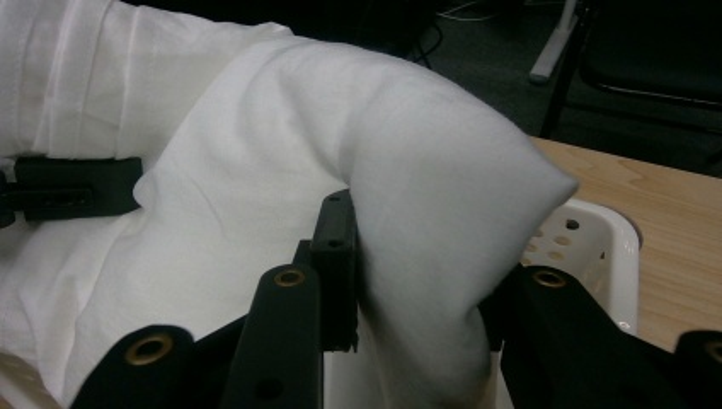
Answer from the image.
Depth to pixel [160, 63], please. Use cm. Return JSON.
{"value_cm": 14.3}
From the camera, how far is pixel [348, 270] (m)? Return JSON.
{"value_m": 0.077}
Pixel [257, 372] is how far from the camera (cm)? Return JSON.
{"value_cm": 4.9}
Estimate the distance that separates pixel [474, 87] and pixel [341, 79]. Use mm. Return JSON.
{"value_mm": 1409}
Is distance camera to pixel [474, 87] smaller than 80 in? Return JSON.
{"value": true}
